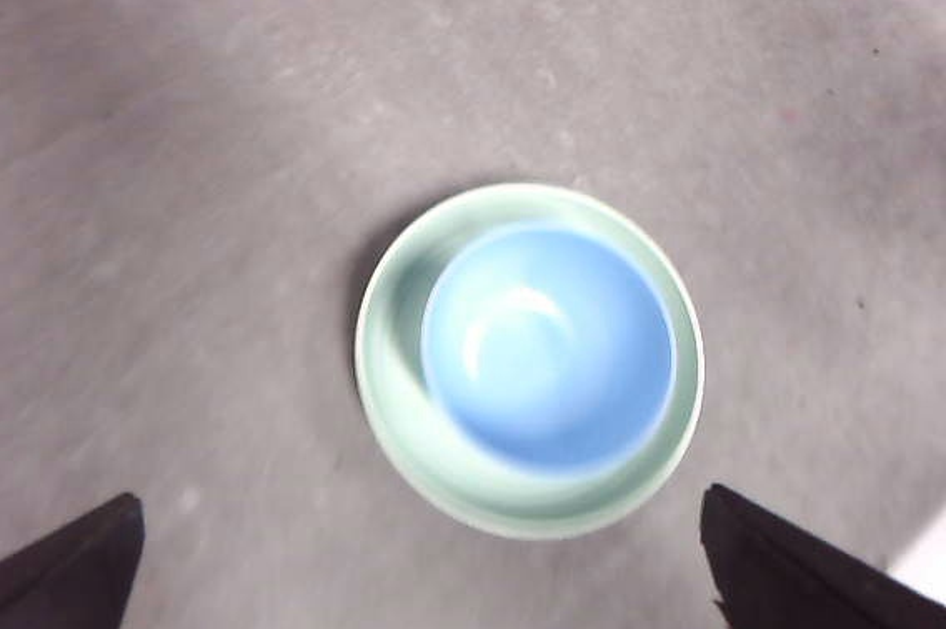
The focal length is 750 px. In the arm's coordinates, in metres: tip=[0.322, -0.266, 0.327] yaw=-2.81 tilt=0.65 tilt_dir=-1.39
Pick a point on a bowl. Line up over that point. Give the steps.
Bowl: pixel (503, 495)
Spot straight below the gripper: (364, 537)
Gap right in the picture: about 0.075 m
Gap up in the picture: about 0.022 m
Picture right, in the arm's axes = (cos(yaw), sin(yaw)) = (cos(-2.81), sin(-2.81)) = (-0.946, -0.326)
Picture up, in the arm's axes = (-sin(yaw), cos(yaw)) = (0.326, -0.946)
Move = gap right * picture right + gap up * picture up = 0.075 * (-0.946, -0.326) + 0.022 * (0.326, -0.946) = (-0.064, -0.045) m
New position = tip + move = (0.322, -0.266) + (-0.064, -0.045) = (0.258, -0.311) m
Length of the move = sqrt((-0.064)^2 + (-0.045)^2) = 0.078 m
Already lined up (within 0.02 m)? 0.078 >= 0.02, so no
